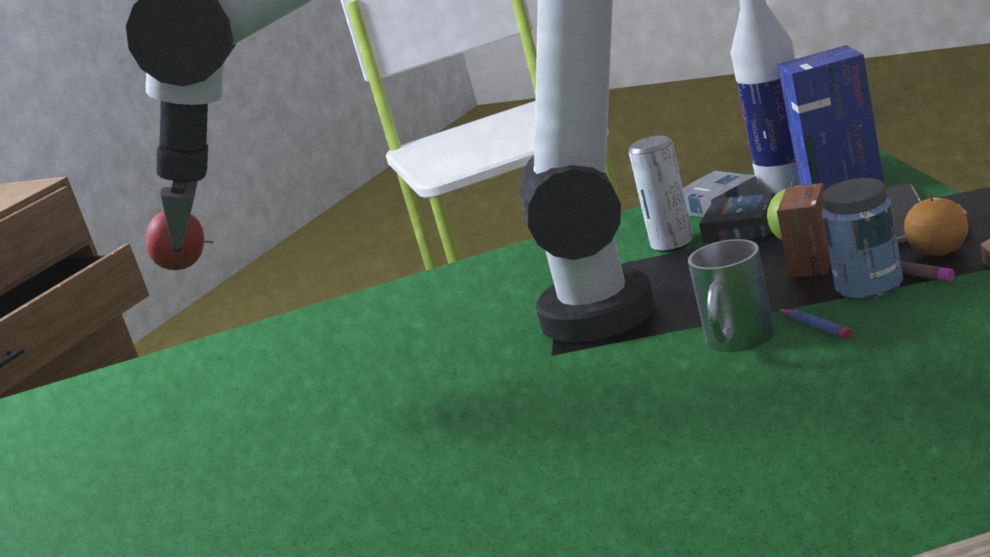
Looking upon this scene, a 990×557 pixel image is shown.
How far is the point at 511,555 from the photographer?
1.074 metres

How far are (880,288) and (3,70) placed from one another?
271.3 cm

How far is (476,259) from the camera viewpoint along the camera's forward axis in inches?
68.71

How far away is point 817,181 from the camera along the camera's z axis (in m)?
1.600

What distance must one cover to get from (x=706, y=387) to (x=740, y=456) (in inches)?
5.45

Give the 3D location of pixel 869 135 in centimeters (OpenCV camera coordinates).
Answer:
(45.1, -17.3, 158.5)

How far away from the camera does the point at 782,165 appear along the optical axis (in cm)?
165.5

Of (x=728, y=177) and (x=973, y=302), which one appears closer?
(x=973, y=302)

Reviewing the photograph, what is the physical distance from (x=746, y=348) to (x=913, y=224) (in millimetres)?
235

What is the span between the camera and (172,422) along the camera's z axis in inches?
59.38

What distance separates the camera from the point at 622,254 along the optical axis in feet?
5.341

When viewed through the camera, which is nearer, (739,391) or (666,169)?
(739,391)

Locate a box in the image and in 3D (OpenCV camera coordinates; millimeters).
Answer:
[717,189], at (283, -113, 1672)

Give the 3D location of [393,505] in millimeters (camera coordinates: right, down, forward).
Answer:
(-93, 207, 1200)

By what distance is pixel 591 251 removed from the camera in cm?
138.2

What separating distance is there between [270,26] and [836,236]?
324.6 centimetres

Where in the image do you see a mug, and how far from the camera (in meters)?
(732,295), 1.282 meters

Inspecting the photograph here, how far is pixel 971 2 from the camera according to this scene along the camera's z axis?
4255 millimetres

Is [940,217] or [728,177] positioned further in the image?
[728,177]
